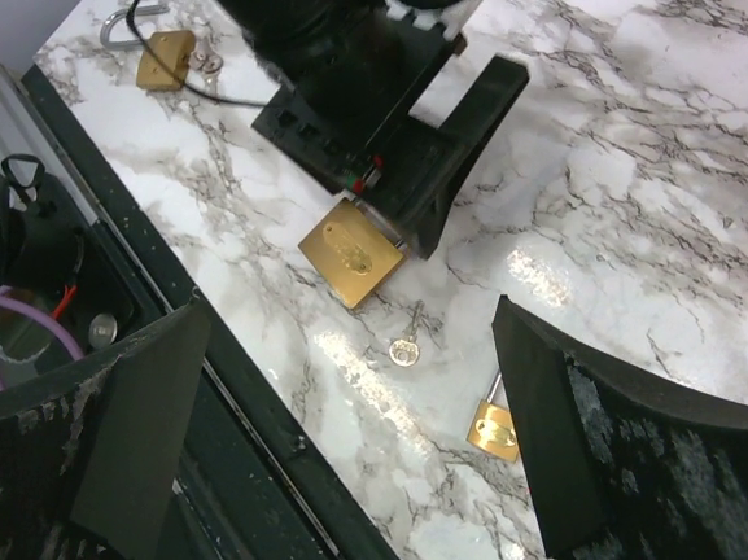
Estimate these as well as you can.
Operator: Along the approach direction, how far must the gripper still advance to reach the key at (405, 351)?
Robot: Still 3.3 inches.
Operator: how much further does the gripper need to advance to be level with the small brass padlock at (174, 47)
Robot: 14.1 inches along the approach axis.
Operator: Would you say the small brass padlock at (174, 47) is left or right of the gripper?
Robot: Left, that's it.
